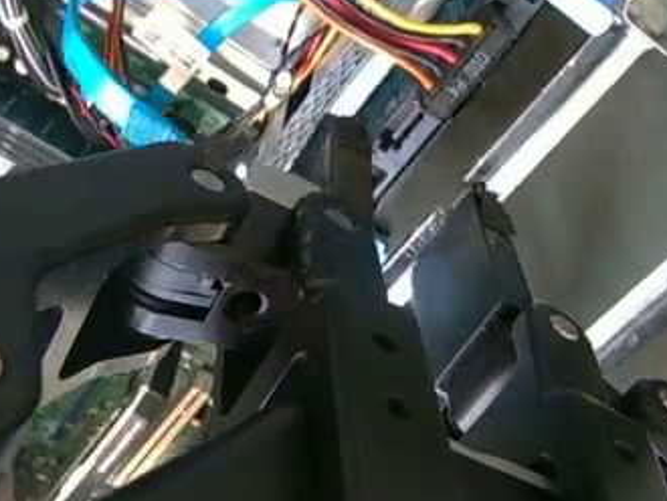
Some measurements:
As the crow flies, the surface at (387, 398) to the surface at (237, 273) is 3.2 centimetres.
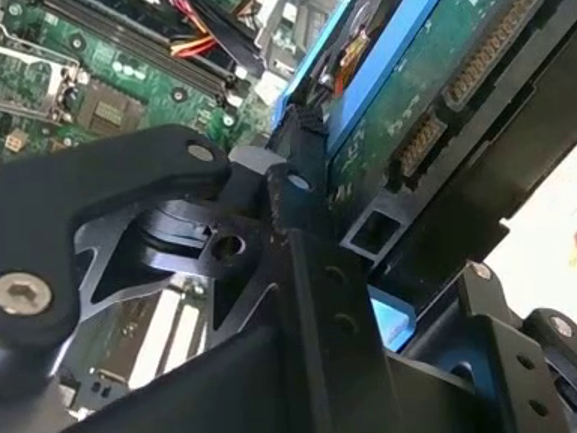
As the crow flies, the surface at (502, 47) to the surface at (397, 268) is 5.0 centimetres.
